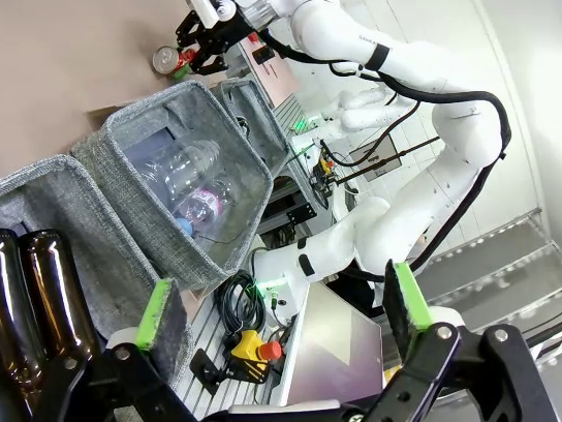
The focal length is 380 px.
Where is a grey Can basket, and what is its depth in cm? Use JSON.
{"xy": [186, 109], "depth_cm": 62.0}
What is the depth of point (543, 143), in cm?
310.1
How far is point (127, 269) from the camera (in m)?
0.33
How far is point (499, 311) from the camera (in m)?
3.14
